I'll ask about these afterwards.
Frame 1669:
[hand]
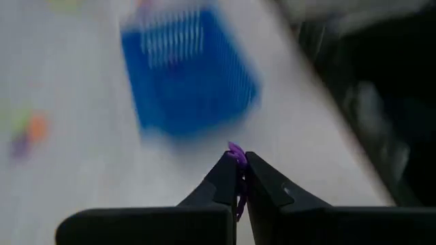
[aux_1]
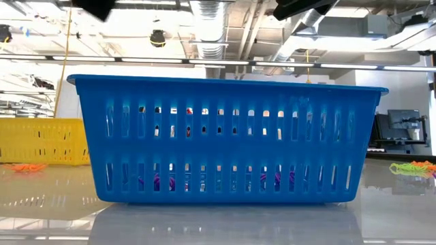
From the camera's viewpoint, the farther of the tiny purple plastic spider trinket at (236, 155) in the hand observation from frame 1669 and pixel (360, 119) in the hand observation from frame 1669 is pixel (360, 119) in the hand observation from frame 1669.
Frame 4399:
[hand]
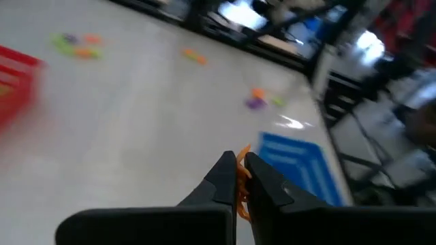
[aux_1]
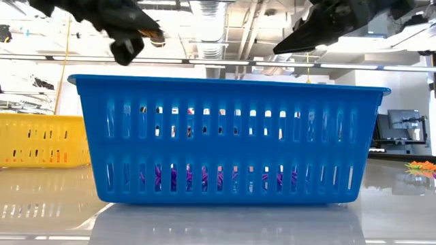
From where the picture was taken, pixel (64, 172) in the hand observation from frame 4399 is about 25.6 cm away.
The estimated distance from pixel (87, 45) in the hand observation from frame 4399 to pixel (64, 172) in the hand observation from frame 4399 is 27.9 cm.
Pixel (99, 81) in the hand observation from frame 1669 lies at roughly 30.2 cm from the camera.
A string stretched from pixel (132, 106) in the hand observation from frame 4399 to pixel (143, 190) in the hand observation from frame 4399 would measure 15.8 cm.
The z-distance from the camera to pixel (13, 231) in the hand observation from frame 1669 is 20.3 cm.
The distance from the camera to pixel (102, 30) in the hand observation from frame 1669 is 33.6 cm.
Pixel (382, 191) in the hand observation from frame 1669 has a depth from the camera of 21.2 cm.
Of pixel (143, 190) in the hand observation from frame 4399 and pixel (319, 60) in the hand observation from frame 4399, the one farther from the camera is pixel (319, 60) in the hand observation from frame 4399.
